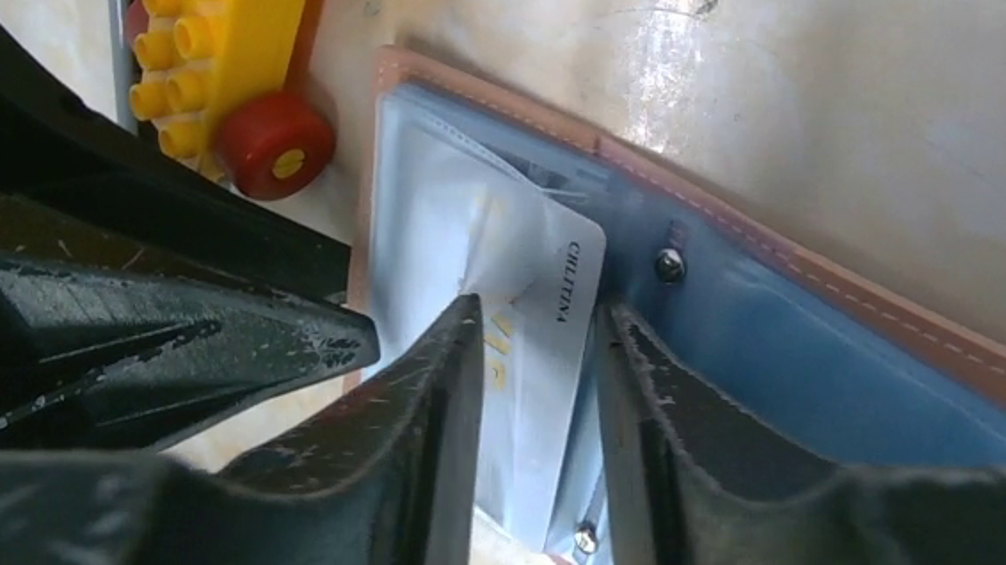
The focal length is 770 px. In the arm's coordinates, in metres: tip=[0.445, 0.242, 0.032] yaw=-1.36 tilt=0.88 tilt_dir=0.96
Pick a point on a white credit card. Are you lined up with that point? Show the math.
White credit card: at (541, 306)
Spot straight below the gripper: (547, 305)
Gap right in the image ≈ -0.002 m
Gap up in the image ≈ -0.001 m
Image right, in the arm's axes = (cos(yaw), sin(yaw)) = (cos(-1.36), sin(-1.36)) = (0.209, -0.978)
Image up, in the arm's axes = (-sin(yaw), cos(yaw)) = (0.978, 0.209)
Move = gap right · image right + gap up · image up = -0.002 · (0.209, -0.978) + (-0.001) · (0.978, 0.209) = (-0.001, 0.002) m
Target = tip + move = (0.445, 0.242) + (-0.001, 0.002) = (0.444, 0.244) m
Length of the move = √((-0.001)² + 0.002²) = 0.002 m
Lined up (within 0.02 m)? 0.002 < 0.02, so yes
